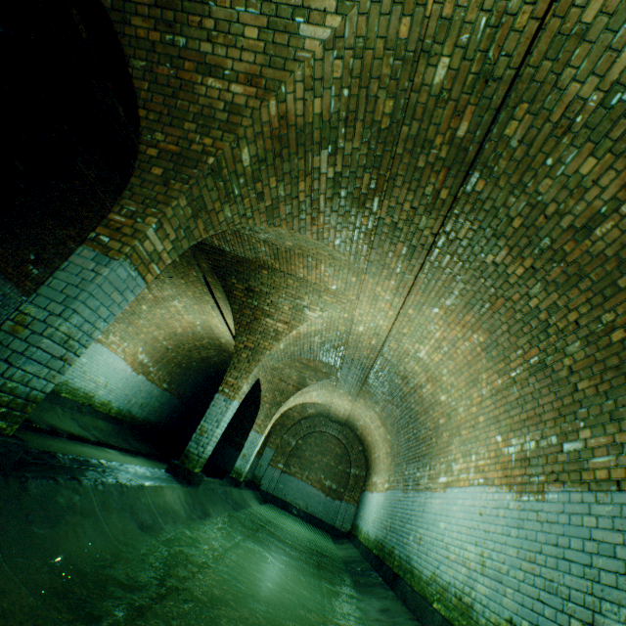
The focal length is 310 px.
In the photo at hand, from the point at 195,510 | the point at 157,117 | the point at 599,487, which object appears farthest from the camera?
the point at 195,510

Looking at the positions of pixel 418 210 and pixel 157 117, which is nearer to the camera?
pixel 157 117

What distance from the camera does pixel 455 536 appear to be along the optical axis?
470 cm

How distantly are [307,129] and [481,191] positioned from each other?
6.81ft

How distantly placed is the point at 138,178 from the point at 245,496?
10636 millimetres

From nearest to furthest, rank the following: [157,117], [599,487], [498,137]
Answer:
[599,487] → [498,137] → [157,117]

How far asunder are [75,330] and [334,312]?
497 cm

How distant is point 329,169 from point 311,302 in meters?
3.45

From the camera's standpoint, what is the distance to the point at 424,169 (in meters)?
3.56

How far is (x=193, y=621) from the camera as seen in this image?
2.75 metres

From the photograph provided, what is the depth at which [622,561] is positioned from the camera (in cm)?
224

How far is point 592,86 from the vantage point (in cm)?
243

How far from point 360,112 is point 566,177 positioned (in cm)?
208

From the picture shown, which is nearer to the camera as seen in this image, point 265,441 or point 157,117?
point 157,117

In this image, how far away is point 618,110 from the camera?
7.82ft

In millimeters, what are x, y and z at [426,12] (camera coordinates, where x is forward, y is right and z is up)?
(2592, 944, 2491)

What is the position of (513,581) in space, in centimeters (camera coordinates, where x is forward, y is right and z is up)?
(322, 206, -276)

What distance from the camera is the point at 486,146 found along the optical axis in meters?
3.20

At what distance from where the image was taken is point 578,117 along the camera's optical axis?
259 cm

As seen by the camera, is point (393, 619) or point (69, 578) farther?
point (393, 619)

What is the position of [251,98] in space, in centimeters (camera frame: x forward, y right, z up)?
(309, -60, 212)

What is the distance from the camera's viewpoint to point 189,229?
11.4ft

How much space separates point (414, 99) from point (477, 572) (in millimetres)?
5429
